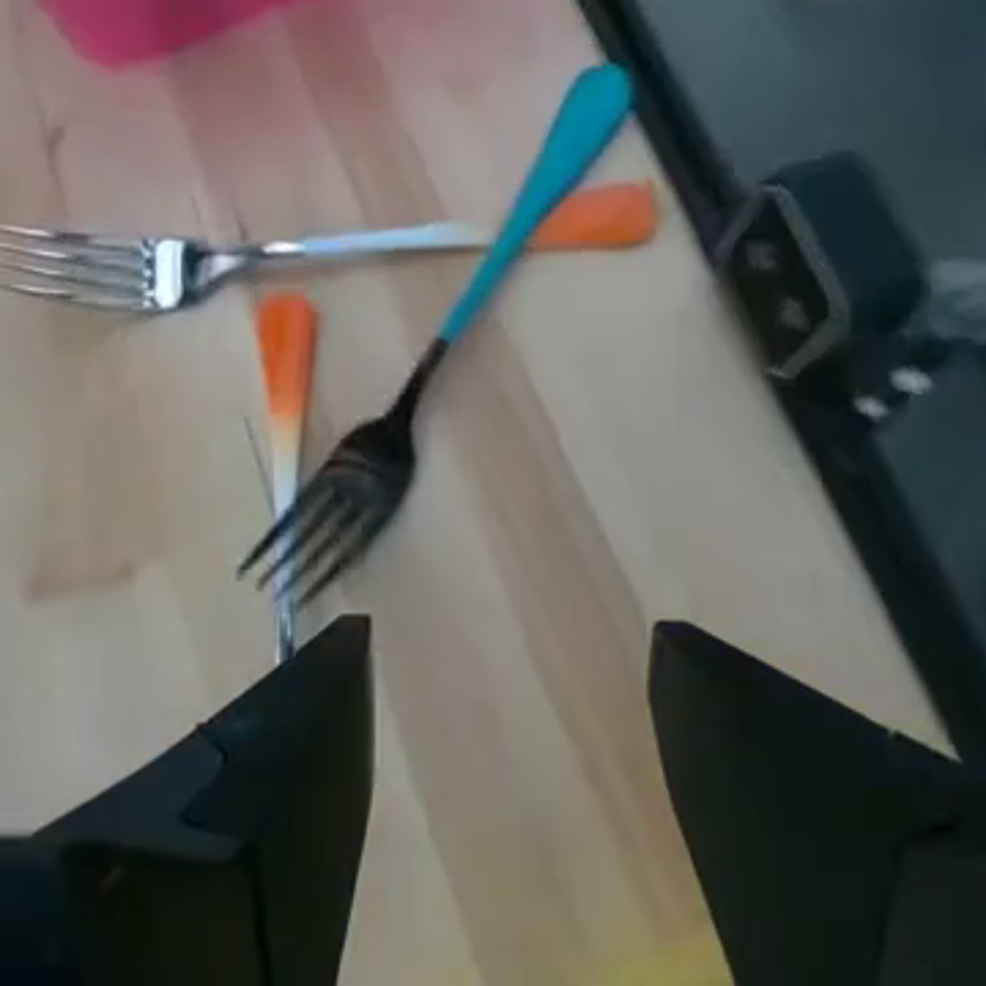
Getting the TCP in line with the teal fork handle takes 4.1 centimeters right and 7.8 centimeters up.
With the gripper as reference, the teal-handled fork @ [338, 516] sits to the left.
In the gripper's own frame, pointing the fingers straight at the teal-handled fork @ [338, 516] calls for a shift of 3.9 centimeters left and 3.8 centimeters down.
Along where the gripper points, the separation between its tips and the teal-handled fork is 14.9 centimeters.
